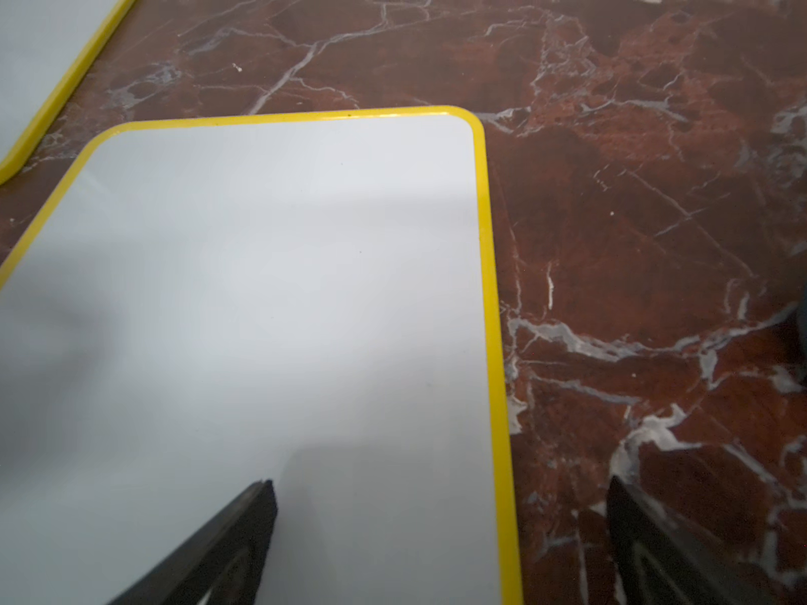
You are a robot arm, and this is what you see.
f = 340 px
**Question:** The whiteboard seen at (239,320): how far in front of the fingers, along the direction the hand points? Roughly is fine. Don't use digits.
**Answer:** Fifty-three millimetres

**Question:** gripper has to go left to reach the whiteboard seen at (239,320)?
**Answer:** Yes

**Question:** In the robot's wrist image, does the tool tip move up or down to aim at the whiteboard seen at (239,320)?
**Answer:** Up

